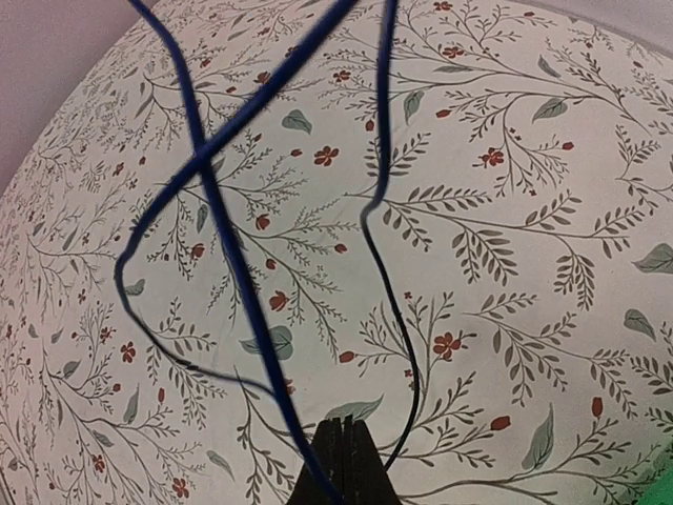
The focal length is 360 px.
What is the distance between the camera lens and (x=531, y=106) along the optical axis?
0.201m

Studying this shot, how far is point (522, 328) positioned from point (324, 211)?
0.131m

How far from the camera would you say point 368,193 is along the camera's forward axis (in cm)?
21.3

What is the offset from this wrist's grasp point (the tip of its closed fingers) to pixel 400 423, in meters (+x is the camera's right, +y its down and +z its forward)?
(0.029, 0.031, 0.065)

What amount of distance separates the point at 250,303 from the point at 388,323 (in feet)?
0.273

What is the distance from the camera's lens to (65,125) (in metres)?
0.442

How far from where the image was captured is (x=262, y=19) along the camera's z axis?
0.347 metres

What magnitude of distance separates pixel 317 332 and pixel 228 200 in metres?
0.119

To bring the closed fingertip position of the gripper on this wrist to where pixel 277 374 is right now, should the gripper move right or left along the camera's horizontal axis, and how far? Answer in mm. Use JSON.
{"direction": "left", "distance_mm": 35}

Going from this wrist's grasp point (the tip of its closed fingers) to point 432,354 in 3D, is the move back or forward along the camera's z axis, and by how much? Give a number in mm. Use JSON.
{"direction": "forward", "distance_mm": 74}

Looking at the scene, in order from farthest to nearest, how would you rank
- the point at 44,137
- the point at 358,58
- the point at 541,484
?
1. the point at 44,137
2. the point at 358,58
3. the point at 541,484

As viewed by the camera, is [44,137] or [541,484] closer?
[541,484]

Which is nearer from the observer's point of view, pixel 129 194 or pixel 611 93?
pixel 611 93

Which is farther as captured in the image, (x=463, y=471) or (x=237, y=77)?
(x=237, y=77)

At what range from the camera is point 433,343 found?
0.554 ft

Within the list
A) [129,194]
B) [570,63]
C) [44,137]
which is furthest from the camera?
[44,137]

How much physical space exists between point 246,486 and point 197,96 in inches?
13.22

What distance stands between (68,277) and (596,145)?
0.448 meters

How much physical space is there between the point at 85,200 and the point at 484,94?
1.287ft

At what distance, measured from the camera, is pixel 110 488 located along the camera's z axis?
18.7 centimetres

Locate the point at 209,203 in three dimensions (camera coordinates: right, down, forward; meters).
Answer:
(-0.094, -0.034, 0.251)

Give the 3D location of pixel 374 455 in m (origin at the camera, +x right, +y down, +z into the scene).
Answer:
(0.008, 0.047, 0.073)

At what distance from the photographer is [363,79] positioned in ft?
0.831

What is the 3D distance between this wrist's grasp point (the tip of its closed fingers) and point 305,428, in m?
0.089

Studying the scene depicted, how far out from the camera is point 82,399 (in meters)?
0.224

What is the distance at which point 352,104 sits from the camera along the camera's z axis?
0.805ft

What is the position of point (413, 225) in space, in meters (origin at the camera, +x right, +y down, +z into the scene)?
(0.042, -0.014, 0.196)
